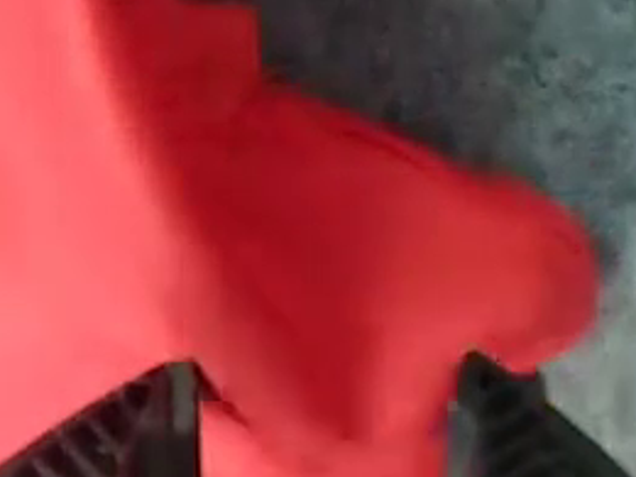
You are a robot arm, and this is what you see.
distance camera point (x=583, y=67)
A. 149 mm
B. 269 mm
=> A.
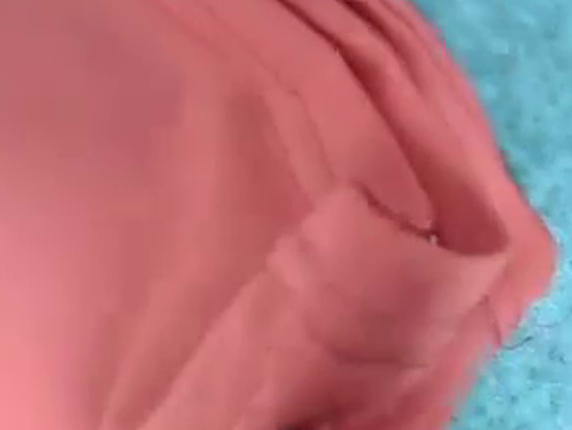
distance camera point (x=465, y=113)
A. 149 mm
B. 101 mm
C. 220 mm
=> A.
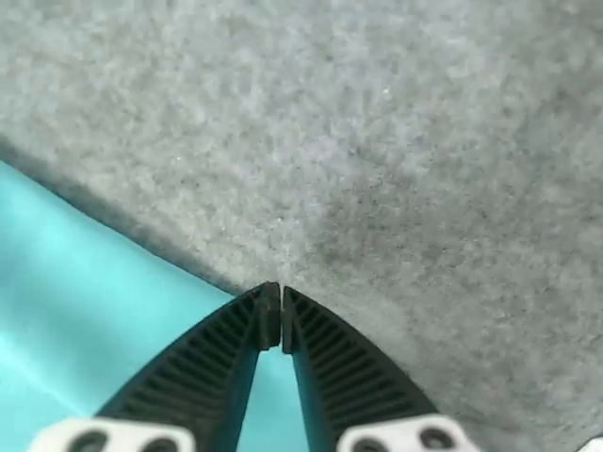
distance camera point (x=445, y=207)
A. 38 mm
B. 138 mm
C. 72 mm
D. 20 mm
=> B.
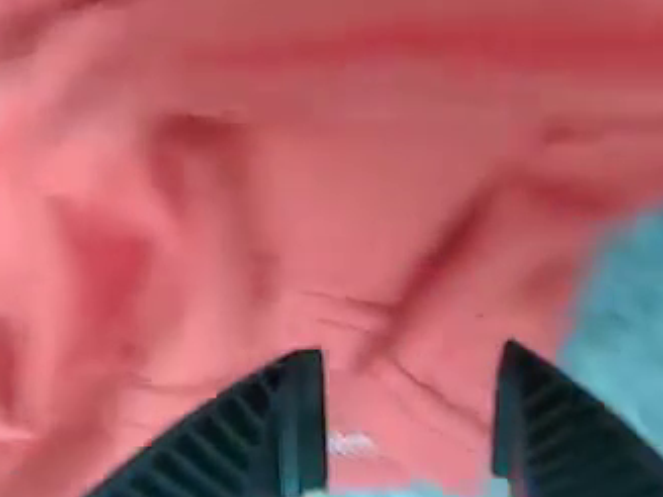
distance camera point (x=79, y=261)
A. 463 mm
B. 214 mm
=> B.
